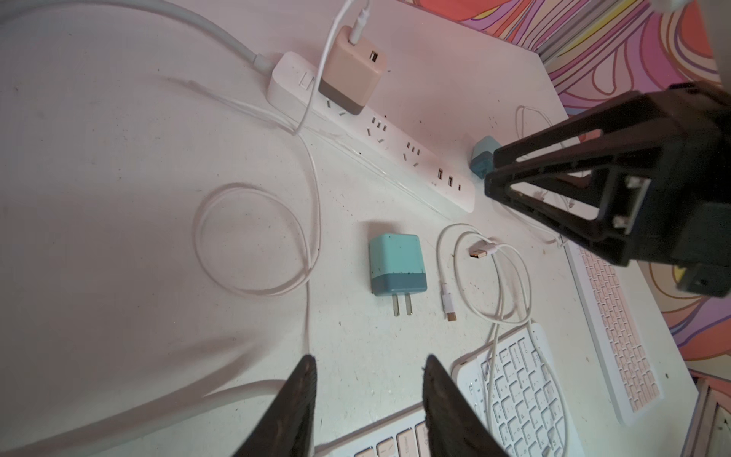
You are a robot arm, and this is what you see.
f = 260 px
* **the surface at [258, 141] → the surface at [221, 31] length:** 98 millimeters.
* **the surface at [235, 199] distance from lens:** 183 millimeters.
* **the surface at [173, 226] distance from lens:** 160 millimeters.
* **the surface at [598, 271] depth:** 404 millimeters.
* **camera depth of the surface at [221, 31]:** 215 millimeters.
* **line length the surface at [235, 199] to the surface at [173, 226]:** 40 millimeters.
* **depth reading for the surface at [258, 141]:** 204 millimeters.
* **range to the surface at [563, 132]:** 168 millimeters.
